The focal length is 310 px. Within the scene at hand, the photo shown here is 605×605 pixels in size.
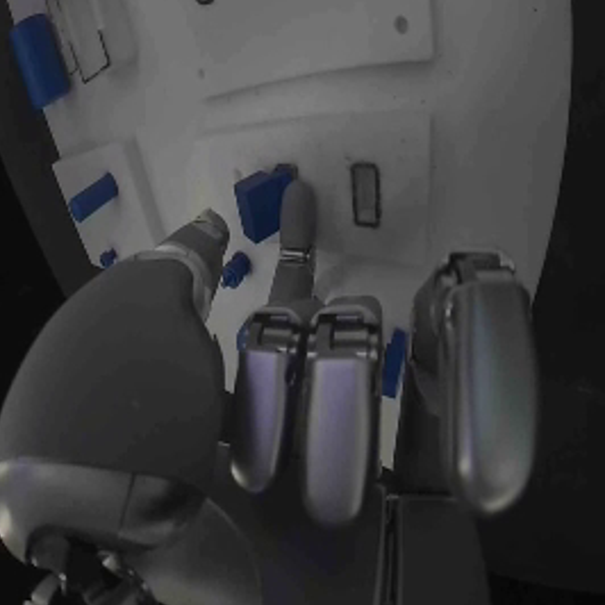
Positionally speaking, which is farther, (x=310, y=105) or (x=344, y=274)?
(x=344, y=274)

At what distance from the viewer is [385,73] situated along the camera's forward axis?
0.105m

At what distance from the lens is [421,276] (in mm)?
145

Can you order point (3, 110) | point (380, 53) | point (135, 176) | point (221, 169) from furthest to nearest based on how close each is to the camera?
point (3, 110) > point (135, 176) > point (221, 169) > point (380, 53)

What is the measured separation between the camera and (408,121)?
10.4cm

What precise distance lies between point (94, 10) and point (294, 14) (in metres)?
0.119

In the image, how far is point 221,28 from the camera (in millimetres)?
108

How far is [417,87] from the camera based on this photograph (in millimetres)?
103

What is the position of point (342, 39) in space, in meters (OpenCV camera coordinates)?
(0.018, -0.074, 0.096)

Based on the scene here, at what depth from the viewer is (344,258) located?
0.523 feet

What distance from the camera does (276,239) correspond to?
0.566 ft

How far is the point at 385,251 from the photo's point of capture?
137 millimetres

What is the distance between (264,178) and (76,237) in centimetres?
34.2

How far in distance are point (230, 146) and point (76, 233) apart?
0.308m

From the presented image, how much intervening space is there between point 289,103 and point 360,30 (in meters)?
0.044

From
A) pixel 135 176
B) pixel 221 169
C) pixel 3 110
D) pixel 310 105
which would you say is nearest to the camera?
pixel 310 105

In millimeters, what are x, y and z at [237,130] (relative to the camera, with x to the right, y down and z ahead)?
(-29, -66, 137)

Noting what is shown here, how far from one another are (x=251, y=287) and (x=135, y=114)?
0.123m

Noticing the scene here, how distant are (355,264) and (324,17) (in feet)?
0.309

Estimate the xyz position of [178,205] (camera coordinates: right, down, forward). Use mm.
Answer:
(-83, -53, 193)

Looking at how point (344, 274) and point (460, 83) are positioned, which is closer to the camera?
point (460, 83)

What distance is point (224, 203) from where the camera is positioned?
164 millimetres

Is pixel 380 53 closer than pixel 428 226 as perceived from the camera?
Yes
